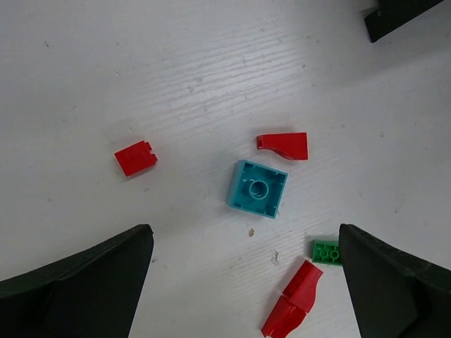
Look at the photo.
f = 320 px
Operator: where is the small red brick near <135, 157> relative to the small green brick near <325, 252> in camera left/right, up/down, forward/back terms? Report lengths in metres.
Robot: Left by 0.127 meters, up by 0.066 meters and back by 0.047 meters.
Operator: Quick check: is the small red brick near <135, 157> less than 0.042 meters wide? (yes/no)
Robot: Yes.
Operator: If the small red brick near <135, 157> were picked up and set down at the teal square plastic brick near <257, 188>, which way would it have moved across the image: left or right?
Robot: Right.
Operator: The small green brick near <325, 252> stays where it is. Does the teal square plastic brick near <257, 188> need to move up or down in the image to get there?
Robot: Down.
